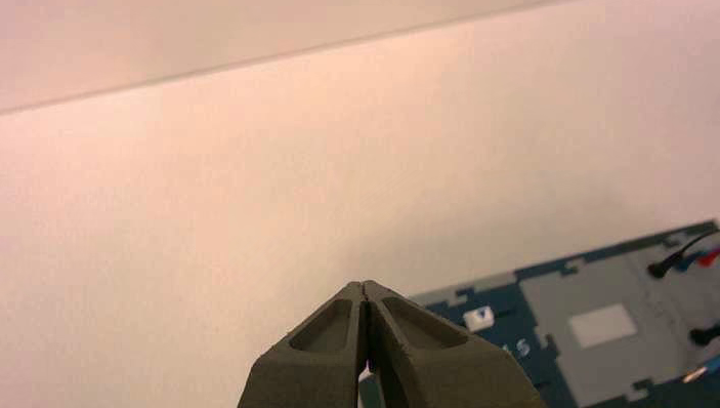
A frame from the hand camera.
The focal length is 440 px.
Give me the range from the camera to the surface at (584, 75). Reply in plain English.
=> The depth is 61.2 cm.
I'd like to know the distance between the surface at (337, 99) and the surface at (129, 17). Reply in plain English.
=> Looks like 25.9 cm.
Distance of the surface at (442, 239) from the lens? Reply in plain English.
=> About 47.9 cm from the camera.
